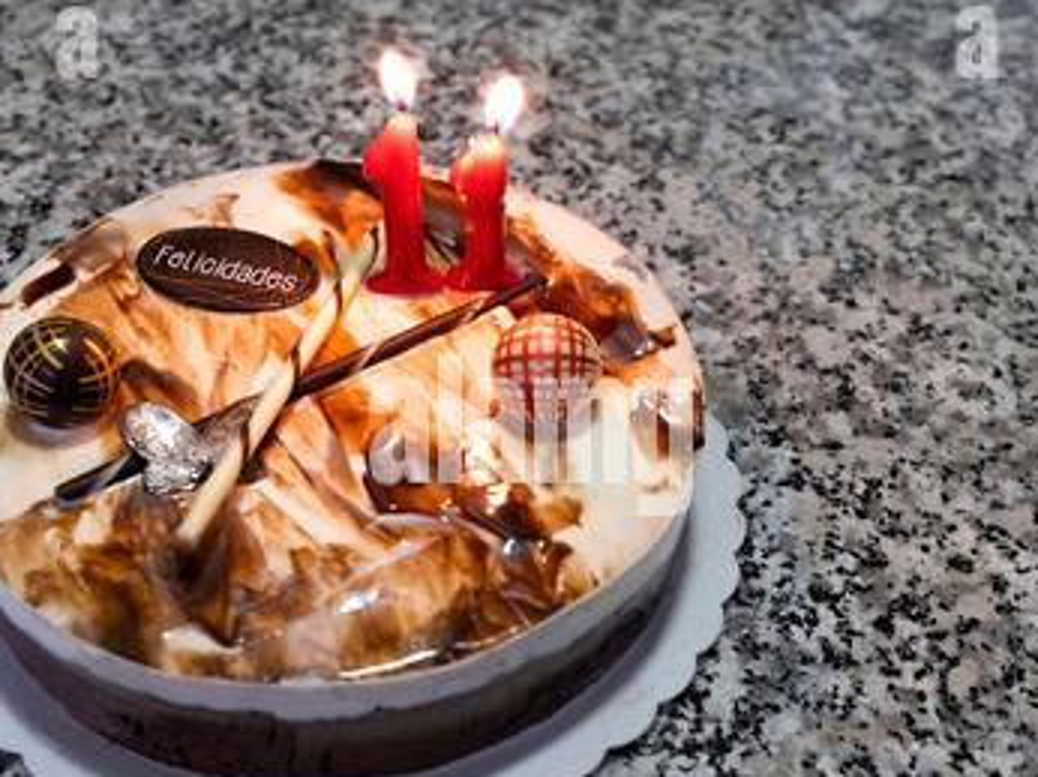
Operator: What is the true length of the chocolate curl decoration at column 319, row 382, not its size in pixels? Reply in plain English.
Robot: The estimated length of the chocolate curl decoration at column 319, row 382 is 6.1 in.
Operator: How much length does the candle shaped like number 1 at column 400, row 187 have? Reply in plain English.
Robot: Based on the photo, the length of the candle shaped like number 1 at column 400, row 187 is estimated at 2.9 in.
